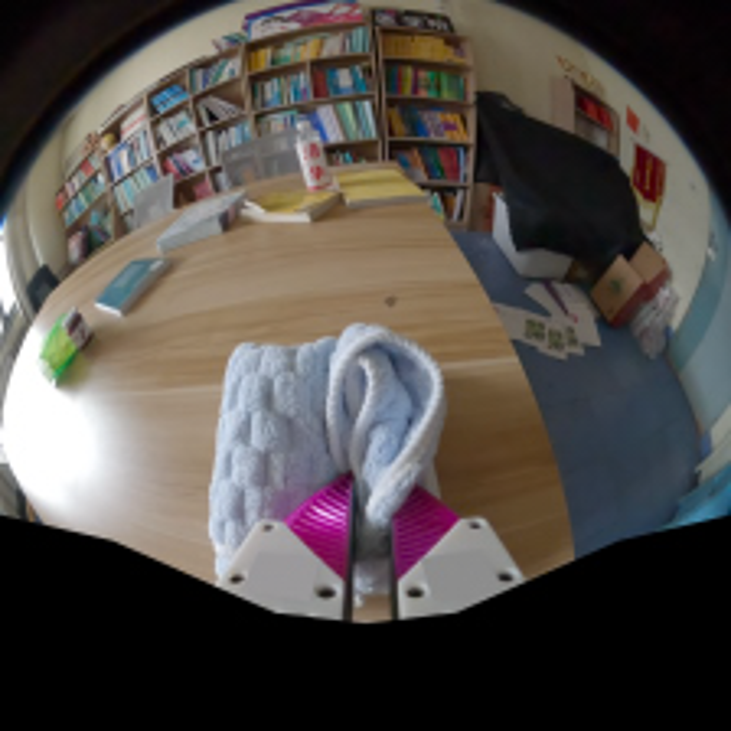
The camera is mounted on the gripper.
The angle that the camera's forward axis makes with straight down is 38°.
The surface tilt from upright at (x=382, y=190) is 89°.
